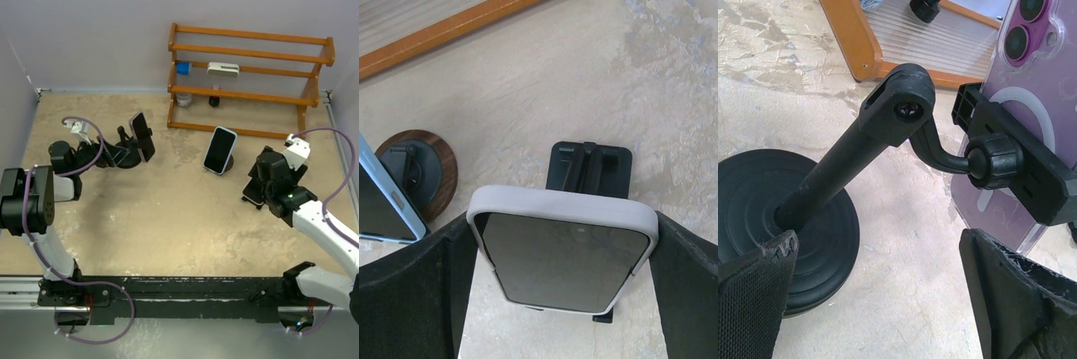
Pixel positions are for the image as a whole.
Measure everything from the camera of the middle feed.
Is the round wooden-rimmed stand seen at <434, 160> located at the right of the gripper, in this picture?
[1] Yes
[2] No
[2]
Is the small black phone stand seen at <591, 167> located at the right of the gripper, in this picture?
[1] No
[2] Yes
[2]
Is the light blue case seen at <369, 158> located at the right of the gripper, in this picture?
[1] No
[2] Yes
[1]
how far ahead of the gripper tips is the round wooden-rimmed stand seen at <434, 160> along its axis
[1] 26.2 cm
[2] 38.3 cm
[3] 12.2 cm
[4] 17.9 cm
[3]
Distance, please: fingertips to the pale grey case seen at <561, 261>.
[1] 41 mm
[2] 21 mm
[2]
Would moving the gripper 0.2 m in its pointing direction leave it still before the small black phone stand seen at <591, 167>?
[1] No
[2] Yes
[1]
